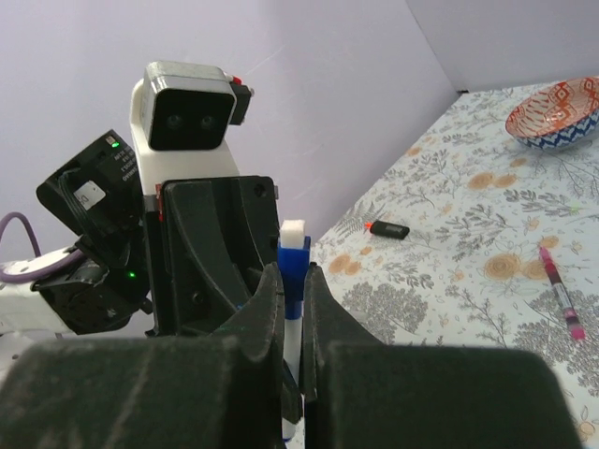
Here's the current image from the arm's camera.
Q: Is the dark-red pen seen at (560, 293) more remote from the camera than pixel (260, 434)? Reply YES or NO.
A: YES
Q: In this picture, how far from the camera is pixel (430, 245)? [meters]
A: 0.533 m
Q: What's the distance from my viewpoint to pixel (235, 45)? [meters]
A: 0.655 m
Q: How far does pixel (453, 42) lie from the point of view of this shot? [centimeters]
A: 73.9 cm
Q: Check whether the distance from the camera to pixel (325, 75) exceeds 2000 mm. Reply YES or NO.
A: NO
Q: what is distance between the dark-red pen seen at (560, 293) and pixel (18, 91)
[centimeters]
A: 76.3 cm
